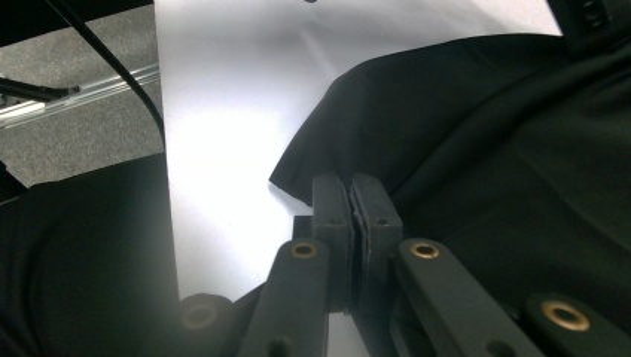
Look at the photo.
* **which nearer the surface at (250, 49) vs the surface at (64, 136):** the surface at (250, 49)
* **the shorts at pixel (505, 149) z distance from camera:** 13cm
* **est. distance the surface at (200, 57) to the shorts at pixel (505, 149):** 16cm
